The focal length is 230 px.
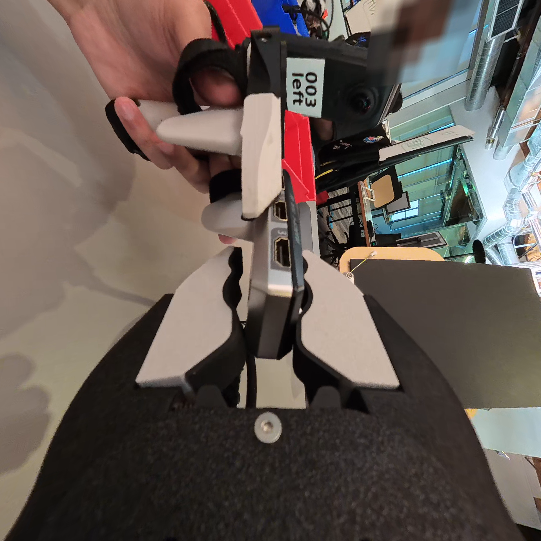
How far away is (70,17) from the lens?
0.461 feet

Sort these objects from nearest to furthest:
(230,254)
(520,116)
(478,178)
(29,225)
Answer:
(230,254) → (29,225) → (520,116) → (478,178)

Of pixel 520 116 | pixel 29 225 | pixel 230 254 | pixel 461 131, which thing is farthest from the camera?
pixel 520 116

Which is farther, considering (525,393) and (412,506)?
(525,393)

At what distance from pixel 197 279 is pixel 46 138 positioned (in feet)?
0.671

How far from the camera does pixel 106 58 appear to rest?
0.148 metres

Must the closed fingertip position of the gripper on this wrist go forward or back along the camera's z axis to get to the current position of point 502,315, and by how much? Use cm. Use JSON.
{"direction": "forward", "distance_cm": 34.1}

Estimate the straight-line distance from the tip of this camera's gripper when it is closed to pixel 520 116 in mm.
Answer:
5584

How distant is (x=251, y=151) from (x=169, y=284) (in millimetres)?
208

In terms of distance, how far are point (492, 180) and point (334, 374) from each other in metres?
6.316

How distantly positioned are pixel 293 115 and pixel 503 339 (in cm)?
64.6

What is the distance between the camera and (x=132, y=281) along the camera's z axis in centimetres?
22.4

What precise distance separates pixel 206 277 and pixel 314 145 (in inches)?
55.72

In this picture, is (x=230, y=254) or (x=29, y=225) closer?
(x=230, y=254)

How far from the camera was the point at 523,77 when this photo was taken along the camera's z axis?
3.109m

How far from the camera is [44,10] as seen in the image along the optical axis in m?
0.197

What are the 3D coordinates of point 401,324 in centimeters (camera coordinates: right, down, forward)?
(26.4, 10.8, 45.6)

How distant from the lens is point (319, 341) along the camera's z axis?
0.073 meters

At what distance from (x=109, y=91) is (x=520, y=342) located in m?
0.755

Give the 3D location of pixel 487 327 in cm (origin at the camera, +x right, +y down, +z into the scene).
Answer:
(44.9, 11.9, 47.0)

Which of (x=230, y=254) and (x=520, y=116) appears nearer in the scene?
(x=230, y=254)

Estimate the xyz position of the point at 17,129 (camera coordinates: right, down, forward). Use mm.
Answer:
(-189, -106, 170)

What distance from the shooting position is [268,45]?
10.9 centimetres

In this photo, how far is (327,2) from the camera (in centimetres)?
192.2

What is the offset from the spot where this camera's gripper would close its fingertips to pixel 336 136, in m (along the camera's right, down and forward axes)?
(0.333, -0.664, 1.000)

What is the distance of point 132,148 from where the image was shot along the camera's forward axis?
0.164 m

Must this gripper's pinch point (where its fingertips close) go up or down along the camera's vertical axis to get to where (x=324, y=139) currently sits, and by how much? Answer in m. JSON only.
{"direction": "up", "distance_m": 0.703}
